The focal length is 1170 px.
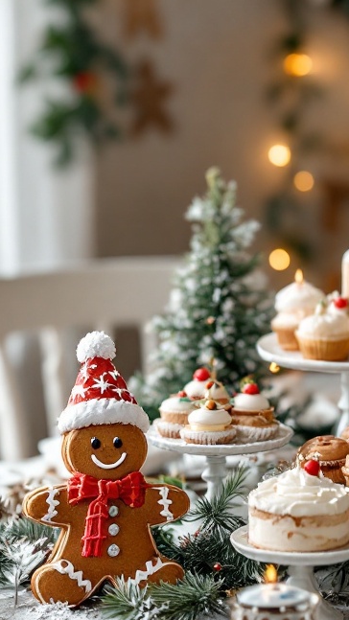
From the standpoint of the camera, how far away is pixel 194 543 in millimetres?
1348

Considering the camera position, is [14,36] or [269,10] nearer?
[14,36]

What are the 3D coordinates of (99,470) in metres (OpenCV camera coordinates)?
(-0.08, 0.18, 1.28)

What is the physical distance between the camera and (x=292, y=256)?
460cm

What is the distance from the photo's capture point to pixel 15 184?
11.1ft

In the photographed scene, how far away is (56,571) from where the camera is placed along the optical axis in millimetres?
1277

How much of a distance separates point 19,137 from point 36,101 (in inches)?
5.9

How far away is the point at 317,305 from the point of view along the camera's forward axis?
5.32ft

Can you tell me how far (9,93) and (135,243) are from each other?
924 millimetres

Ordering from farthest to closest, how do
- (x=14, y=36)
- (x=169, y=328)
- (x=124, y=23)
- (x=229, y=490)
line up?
(x=124, y=23)
(x=14, y=36)
(x=169, y=328)
(x=229, y=490)

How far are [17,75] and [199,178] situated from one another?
1.12 meters

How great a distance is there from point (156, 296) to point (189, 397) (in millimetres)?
1246

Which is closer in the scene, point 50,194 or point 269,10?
point 50,194

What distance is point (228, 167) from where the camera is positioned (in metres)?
4.48

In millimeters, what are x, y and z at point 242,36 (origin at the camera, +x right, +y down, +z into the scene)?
(258, -1039, 4488)

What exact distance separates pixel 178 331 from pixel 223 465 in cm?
45

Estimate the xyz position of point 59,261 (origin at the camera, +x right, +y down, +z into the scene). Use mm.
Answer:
(-346, -147, 3555)

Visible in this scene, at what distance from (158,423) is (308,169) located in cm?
339

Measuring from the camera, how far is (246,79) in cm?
452

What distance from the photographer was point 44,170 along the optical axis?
11.4 feet

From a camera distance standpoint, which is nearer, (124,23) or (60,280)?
(60,280)

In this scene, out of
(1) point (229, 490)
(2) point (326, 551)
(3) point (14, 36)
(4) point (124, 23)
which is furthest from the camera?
(4) point (124, 23)

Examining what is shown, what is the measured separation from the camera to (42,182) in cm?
347
